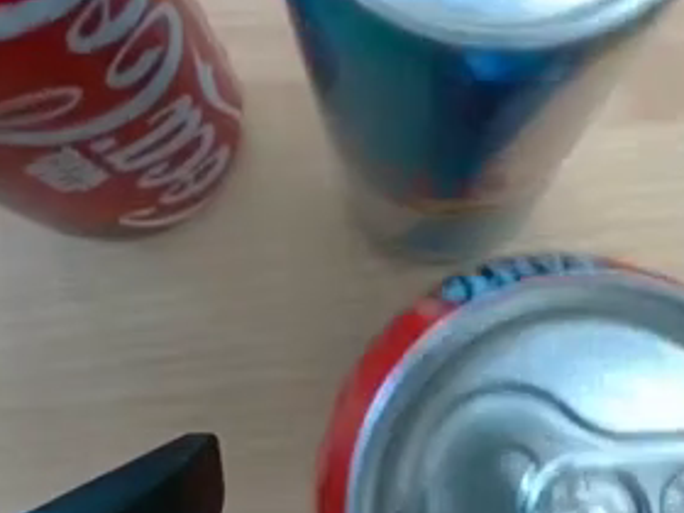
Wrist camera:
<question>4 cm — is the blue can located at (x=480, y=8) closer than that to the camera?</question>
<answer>No.</answer>
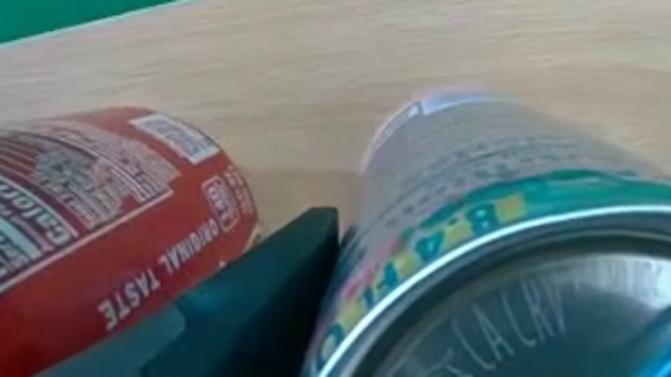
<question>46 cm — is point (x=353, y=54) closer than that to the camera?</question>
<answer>Yes.</answer>
